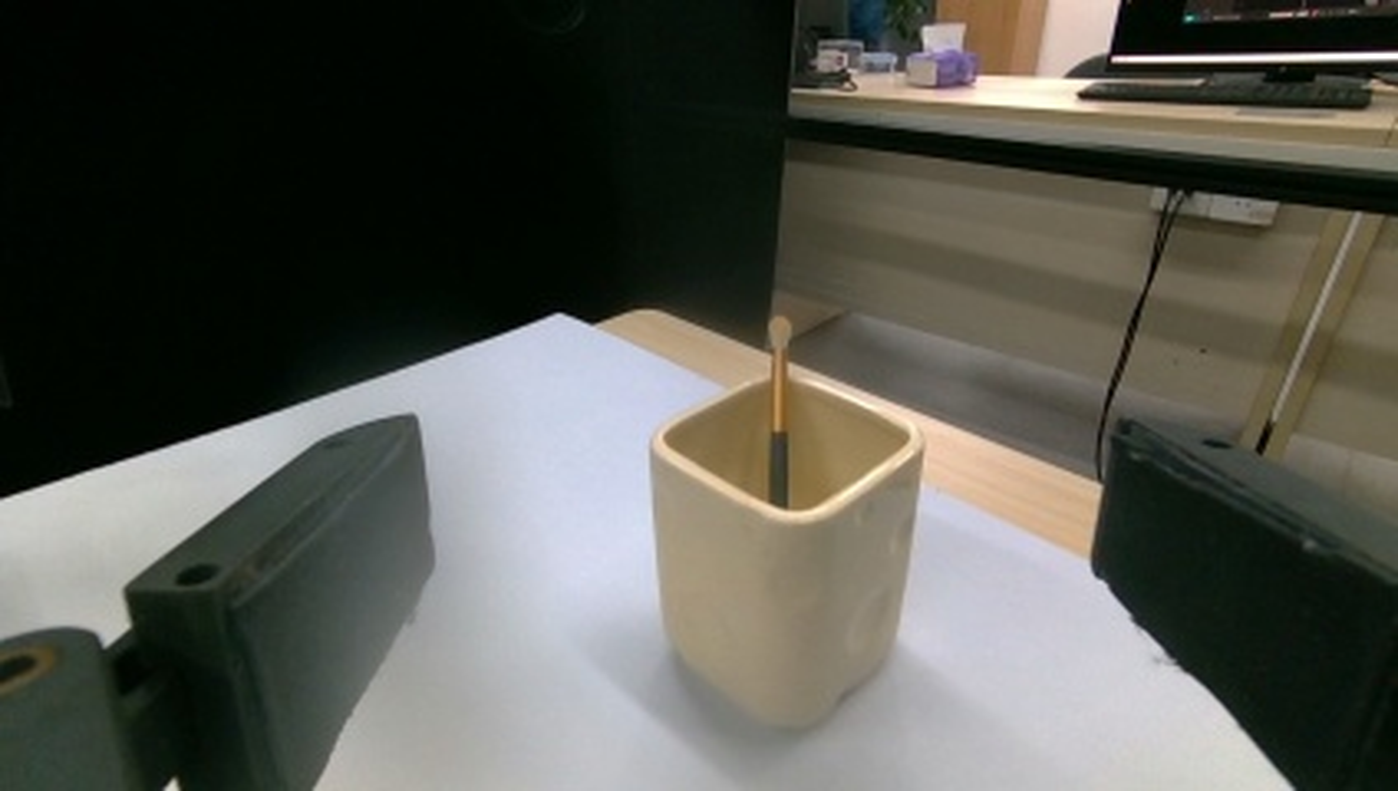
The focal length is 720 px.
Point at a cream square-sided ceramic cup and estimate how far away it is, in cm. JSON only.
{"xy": [783, 578], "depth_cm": 23.6}
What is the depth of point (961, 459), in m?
0.478
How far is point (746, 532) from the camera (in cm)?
23.6
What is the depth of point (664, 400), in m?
0.516
